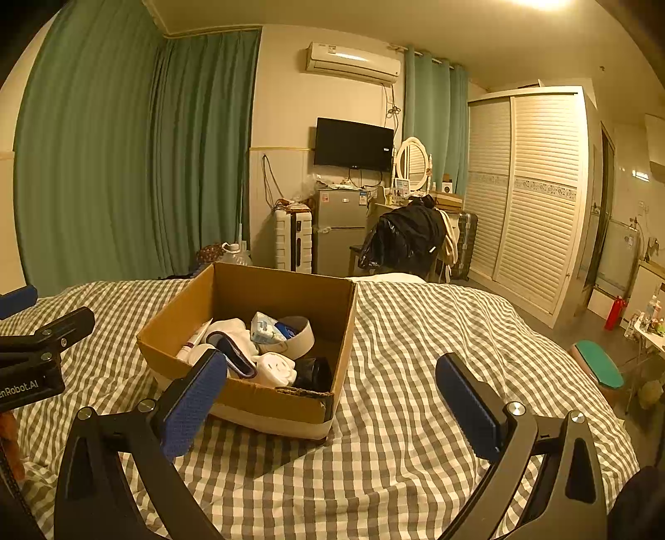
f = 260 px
the spot at (x=372, y=195) distance to camera: 2.19 m
real distance the spot at (x=426, y=402) to the spot at (x=347, y=250): 1.77 m
the spot at (x=400, y=184) observed depth: 2.14 m
depth of the spot at (x=426, y=402): 0.28 m
measured distance the spot at (x=309, y=470) to the spot at (x=282, y=93): 2.39 m
